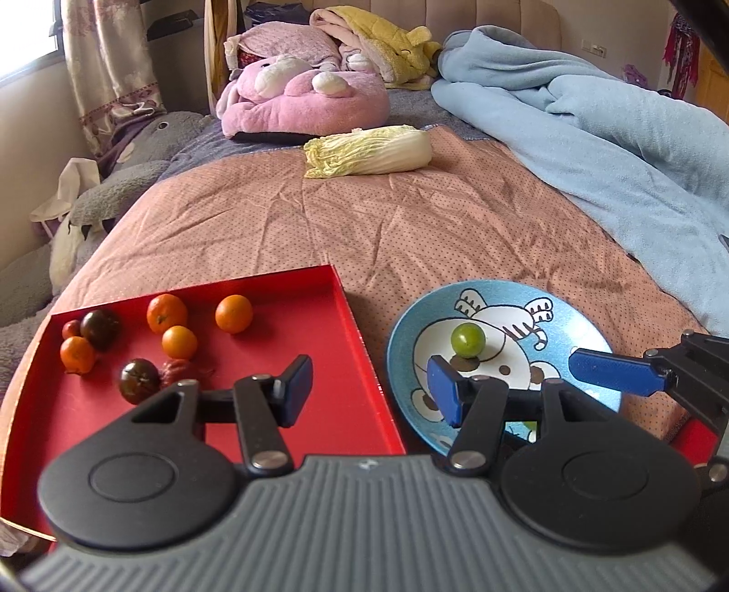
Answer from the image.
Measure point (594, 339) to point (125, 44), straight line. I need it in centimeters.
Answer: 174.9
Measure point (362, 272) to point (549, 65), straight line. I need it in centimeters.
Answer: 69.3
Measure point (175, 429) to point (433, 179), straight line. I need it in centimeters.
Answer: 50.3
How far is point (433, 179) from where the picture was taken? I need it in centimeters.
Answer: 50.5
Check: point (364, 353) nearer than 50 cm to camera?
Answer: yep
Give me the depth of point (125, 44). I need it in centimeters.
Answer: 87.9
